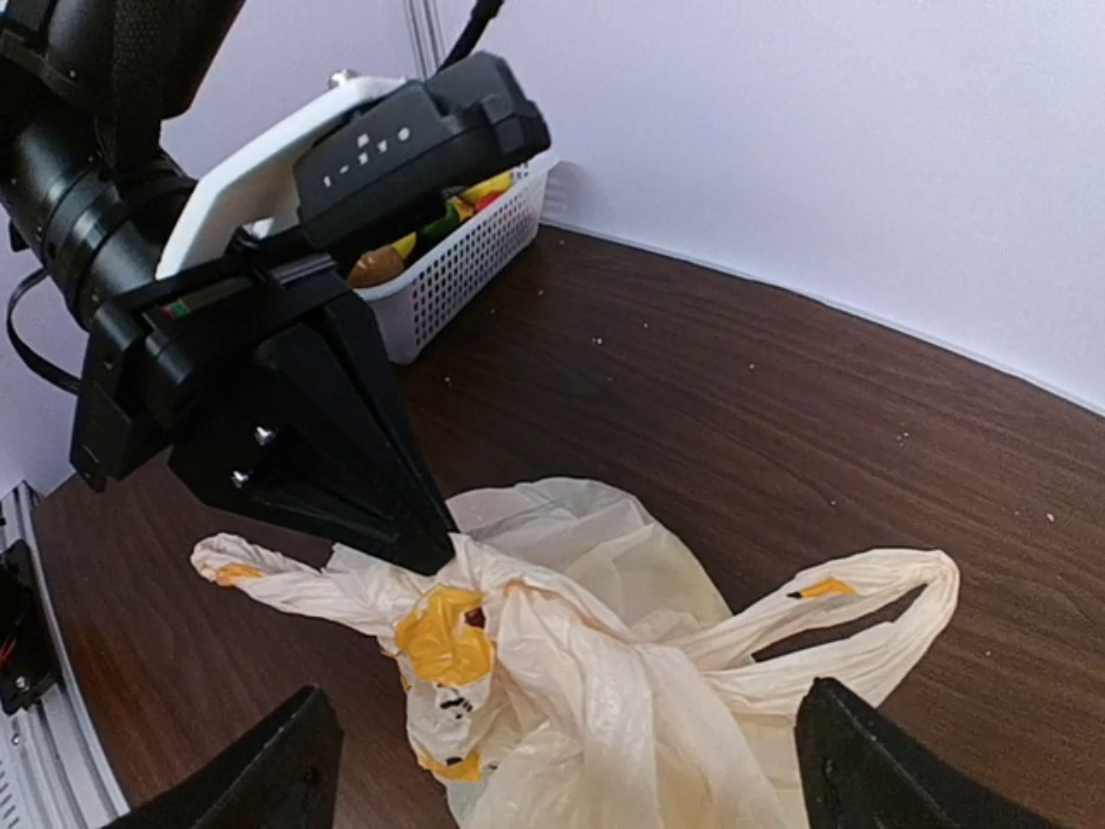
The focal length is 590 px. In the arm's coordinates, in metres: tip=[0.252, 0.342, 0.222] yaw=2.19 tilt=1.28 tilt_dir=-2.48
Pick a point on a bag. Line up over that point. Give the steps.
Bag: pixel (584, 683)
Spot straight below the gripper: (592, 778)
Error right in the picture ~ 0.000 m
Error up in the picture ~ 0.022 m
Picture right, in the arm's axes = (cos(yaw), sin(yaw)) = (cos(2.19), sin(2.19)) = (-0.580, 0.814)
Picture up, in the arm's axes = (-sin(yaw), cos(yaw)) = (-0.814, -0.580)
Move = error right * picture right + error up * picture up = 0.000 * (-0.580, 0.814) + 0.022 * (-0.814, -0.580) = (-0.018, -0.013) m
Target = tip + move = (0.252, 0.342) + (-0.018, -0.013) = (0.234, 0.329) m
Length of the move = sqrt((-0.018)**2 + (-0.013)**2) = 0.022 m
Lined up already (within 0.02 m)? 0.022 >= 0.02, so no
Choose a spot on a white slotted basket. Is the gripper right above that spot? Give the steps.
White slotted basket: pixel (420, 301)
Spot straight below the gripper: (592, 778)
Error right in the picture ~ -0.143 m
Error up in the picture ~ 0.403 m
Picture right, in the arm's axes = (cos(yaw), sin(yaw)) = (cos(2.19), sin(2.19)) = (-0.580, 0.814)
Picture up, in the arm's axes = (-sin(yaw), cos(yaw)) = (-0.814, -0.580)
Move = error right * picture right + error up * picture up = -0.143 * (-0.580, 0.814) + 0.403 * (-0.814, -0.580) = (-0.245, -0.350) m
Target = tip + move = (0.252, 0.342) + (-0.245, -0.350) = (0.007, -0.008) m
Length of the move = sqrt((-0.245)**2 + (-0.350)**2) = 0.427 m
Lined up (within 0.02 m)? 0.427 >= 0.02, so no
